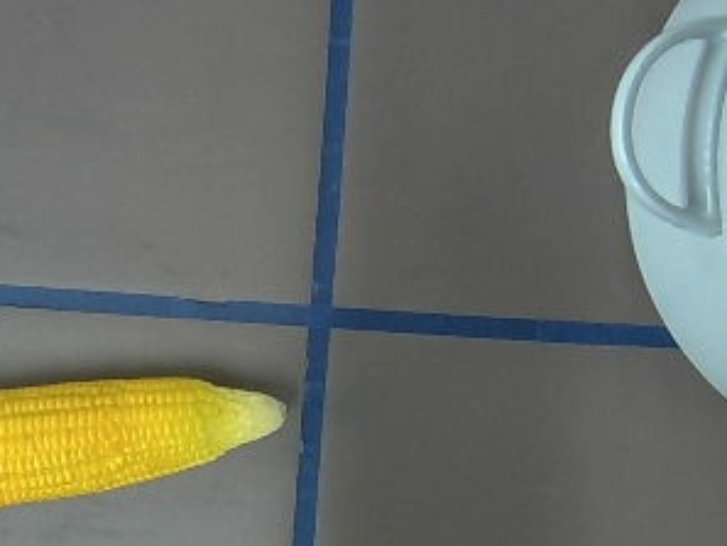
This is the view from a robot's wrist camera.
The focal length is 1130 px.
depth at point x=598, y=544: 52.1cm
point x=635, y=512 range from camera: 52.1cm
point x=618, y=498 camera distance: 52.0cm
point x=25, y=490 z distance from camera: 46.2cm
